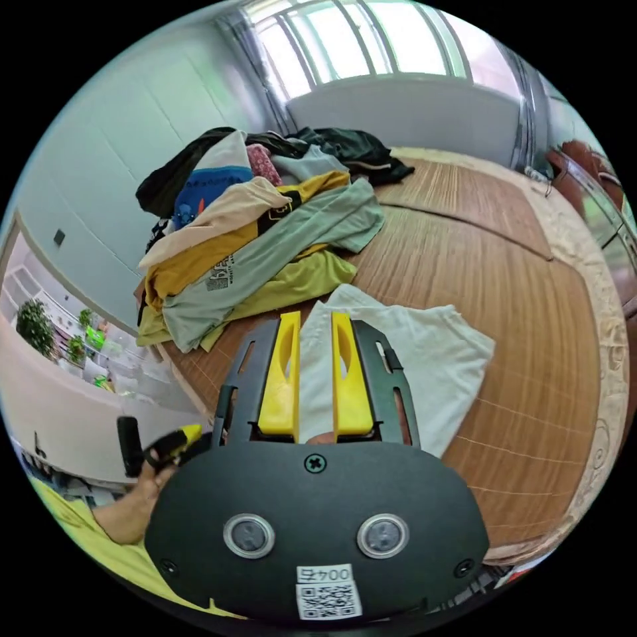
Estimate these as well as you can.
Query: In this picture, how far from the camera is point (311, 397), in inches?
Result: 9.7 in
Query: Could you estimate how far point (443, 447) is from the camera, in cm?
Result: 17.7 cm
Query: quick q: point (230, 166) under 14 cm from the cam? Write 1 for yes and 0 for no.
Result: 0
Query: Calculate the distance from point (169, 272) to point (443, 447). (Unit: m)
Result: 0.615 m
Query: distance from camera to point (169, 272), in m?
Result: 0.345 m
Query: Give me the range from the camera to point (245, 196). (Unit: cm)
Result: 29.5 cm
